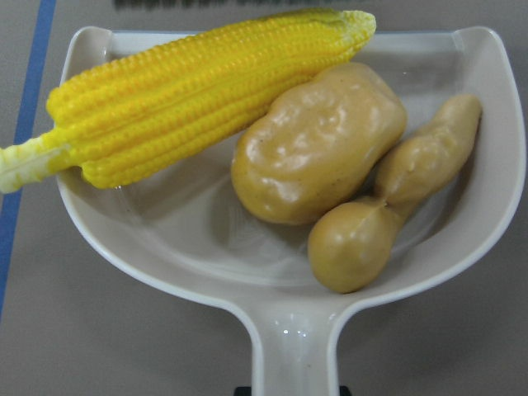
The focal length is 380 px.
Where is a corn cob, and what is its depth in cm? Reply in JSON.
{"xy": [143, 110], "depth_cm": 17.0}
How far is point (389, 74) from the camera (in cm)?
23.0
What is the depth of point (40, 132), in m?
0.227
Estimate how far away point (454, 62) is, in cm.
22.8
